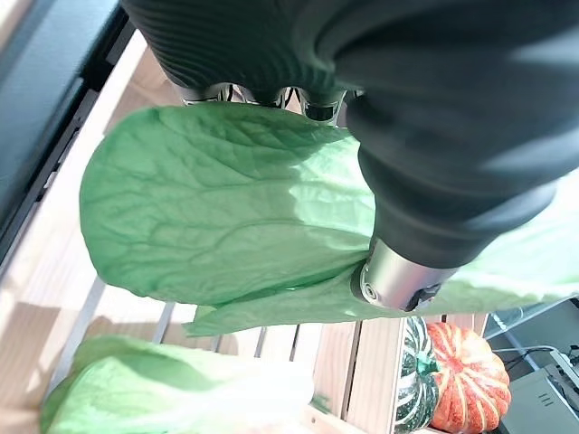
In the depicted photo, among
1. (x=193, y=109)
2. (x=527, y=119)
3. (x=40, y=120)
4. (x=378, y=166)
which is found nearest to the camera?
(x=527, y=119)

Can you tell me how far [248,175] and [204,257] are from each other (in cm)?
4.0

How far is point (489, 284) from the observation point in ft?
0.433

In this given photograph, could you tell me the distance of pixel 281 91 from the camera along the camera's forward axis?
122 millimetres

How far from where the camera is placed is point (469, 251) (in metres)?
0.080

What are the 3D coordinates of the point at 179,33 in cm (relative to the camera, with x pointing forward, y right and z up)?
(7.1, -2.9, 5.0)

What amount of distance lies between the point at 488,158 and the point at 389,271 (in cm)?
5.3

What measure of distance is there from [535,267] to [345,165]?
10.4cm

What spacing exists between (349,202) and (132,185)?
0.091 metres

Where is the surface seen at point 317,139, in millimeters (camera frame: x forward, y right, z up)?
(123, 9, 41)

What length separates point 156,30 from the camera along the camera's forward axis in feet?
0.232

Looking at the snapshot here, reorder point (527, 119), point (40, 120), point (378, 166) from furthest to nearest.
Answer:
point (40, 120), point (378, 166), point (527, 119)

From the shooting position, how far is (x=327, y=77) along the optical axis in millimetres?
86

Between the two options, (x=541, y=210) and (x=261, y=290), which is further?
(x=261, y=290)

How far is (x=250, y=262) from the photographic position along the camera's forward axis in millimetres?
124

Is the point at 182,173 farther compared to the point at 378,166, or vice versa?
the point at 182,173

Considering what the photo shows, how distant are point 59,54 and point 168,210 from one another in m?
0.158

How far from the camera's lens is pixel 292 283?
127 millimetres

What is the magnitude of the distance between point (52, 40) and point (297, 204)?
198mm

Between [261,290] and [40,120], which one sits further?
[40,120]

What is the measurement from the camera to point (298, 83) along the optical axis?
93 mm

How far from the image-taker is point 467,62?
0.046 metres

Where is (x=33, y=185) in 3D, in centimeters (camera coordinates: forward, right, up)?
(19.3, -17.9, 3.3)
